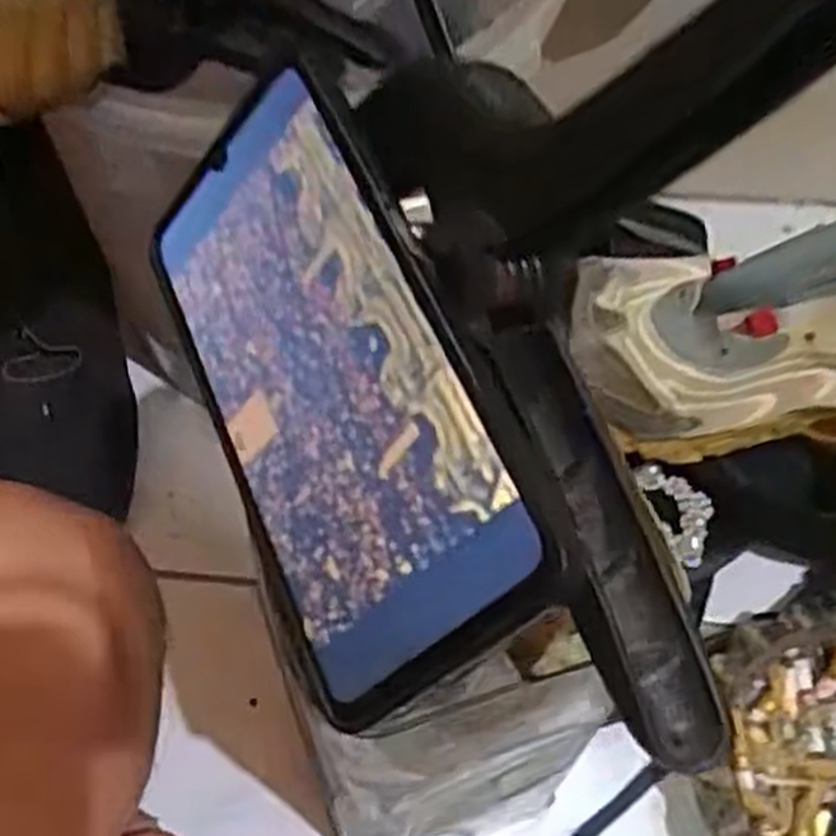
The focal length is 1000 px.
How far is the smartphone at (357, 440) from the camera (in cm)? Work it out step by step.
Opposite edges: (253, 92), (452, 672)
Actual size across the view: about 15.4 cm
Apparent size = sqrt((452 - 253)^2 + (672 - 92)^2) = 613 px
Distance from the camera = focal length * actual size / apparent size = 1000 * 15.4 / 613 = 25.1 cm
